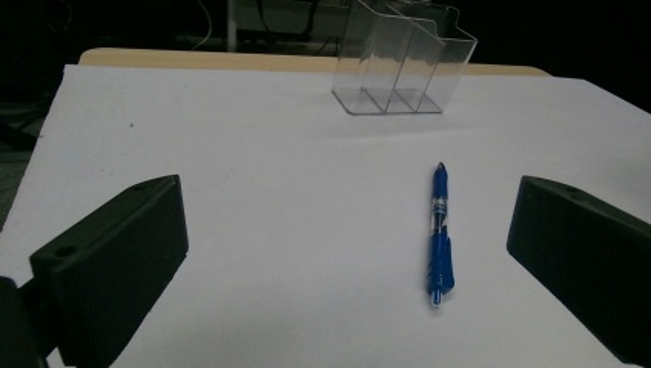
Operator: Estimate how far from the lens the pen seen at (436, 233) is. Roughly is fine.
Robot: 0.23 m.
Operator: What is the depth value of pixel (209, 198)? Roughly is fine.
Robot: 0.23 m.
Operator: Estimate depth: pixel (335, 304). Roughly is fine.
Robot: 0.19 m.
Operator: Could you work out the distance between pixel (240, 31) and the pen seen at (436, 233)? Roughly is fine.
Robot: 1.58 m.
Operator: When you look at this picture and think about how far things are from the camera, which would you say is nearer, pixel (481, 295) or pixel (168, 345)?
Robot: Pixel (168, 345).
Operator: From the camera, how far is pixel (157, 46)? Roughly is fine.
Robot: 1.41 m.
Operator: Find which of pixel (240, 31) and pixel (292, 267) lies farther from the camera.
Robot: Pixel (240, 31).
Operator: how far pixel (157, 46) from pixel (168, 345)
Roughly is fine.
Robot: 1.56 m.
